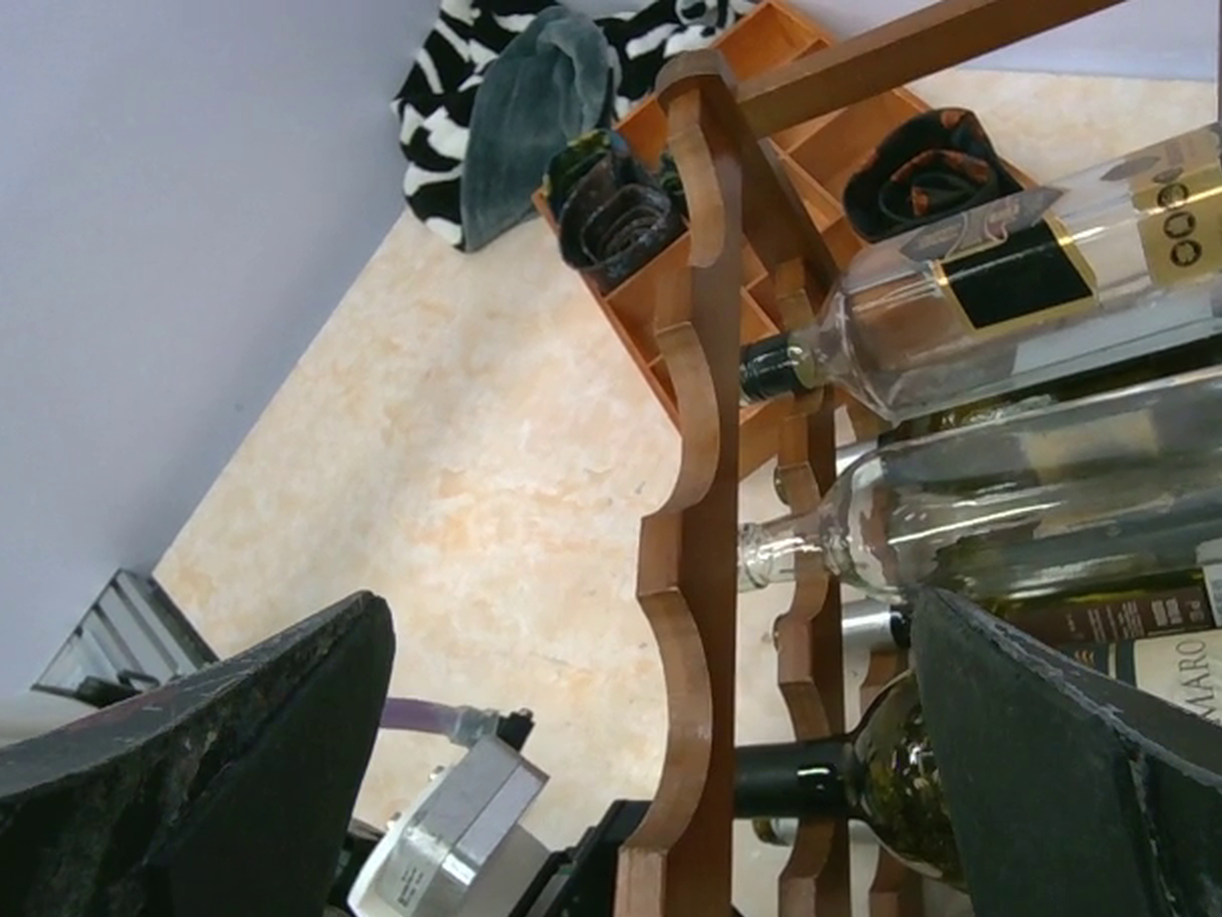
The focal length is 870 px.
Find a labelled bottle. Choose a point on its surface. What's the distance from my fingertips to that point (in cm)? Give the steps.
Where the fingertips would meet: pixel (652, 609), depth ~ 14.9 cm
Labelled bottle: pixel (1192, 240), depth ~ 29.8 cm
Ahead = object depth - fingertip depth = 29.8 - 14.9 = 14.9 cm
Right of the fingertips ~ 18.3 cm
Down from the fingertips ~ -10.6 cm
Total distance = sqrt(ahead**2 + right**2 + down**2) = sqrt(14.9**2 + 18.3**2 + (-10.6)**2) = 25.9 cm
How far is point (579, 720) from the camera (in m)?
0.563
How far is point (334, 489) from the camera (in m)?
0.798
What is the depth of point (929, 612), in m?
0.141
